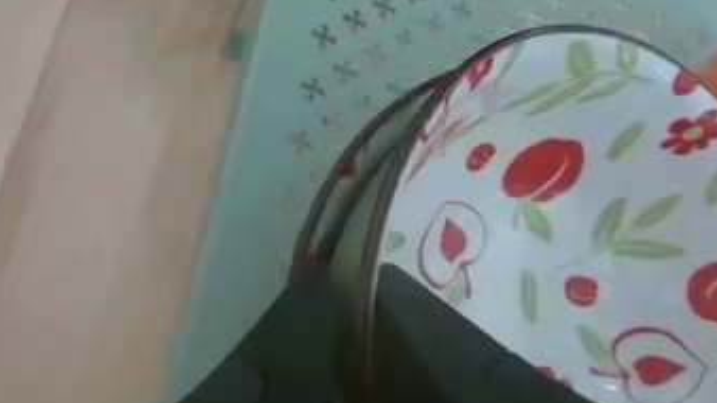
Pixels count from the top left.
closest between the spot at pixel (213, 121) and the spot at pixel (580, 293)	the spot at pixel (580, 293)
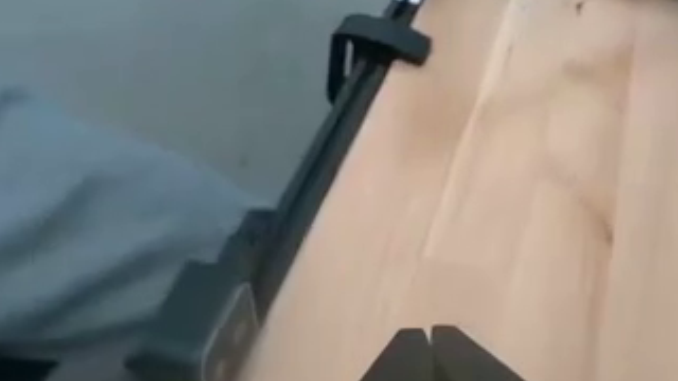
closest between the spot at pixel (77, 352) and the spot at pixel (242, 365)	the spot at pixel (242, 365)
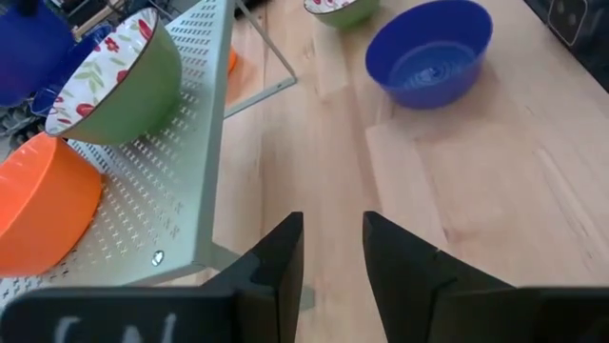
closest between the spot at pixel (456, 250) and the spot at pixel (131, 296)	the spot at pixel (131, 296)
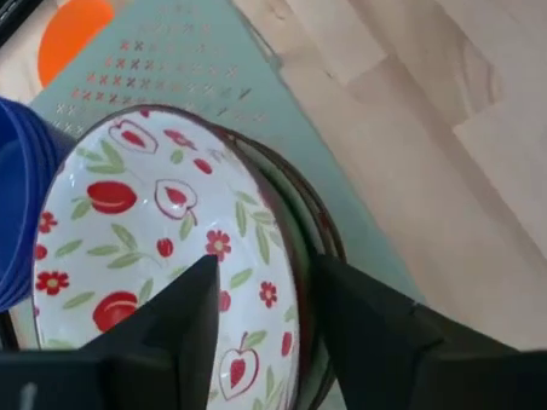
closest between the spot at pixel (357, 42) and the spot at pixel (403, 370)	the spot at pixel (403, 370)
